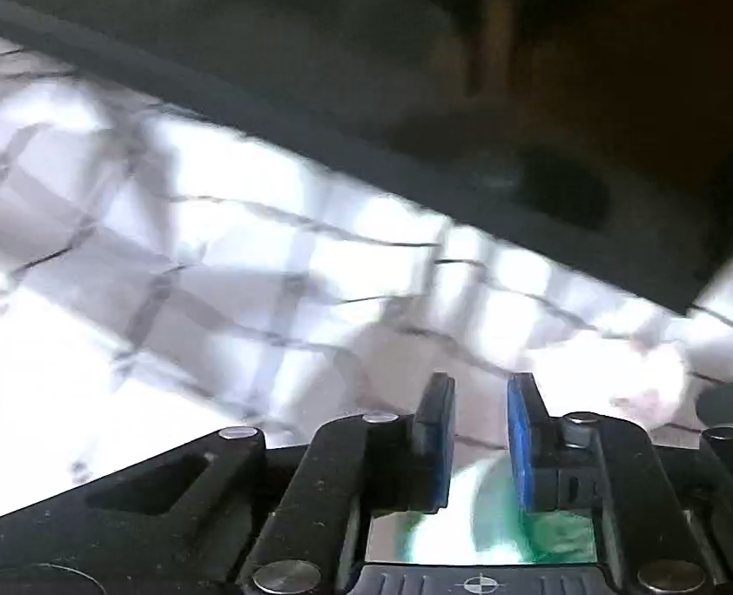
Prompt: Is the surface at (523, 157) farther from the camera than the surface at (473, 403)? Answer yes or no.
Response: No.

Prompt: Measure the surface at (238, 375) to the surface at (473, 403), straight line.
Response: 12.0 centimetres.

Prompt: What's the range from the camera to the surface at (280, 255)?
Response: 29.0 centimetres.

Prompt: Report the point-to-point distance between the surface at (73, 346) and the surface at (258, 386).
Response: 6.5 centimetres.

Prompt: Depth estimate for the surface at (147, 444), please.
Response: 20.1 centimetres.

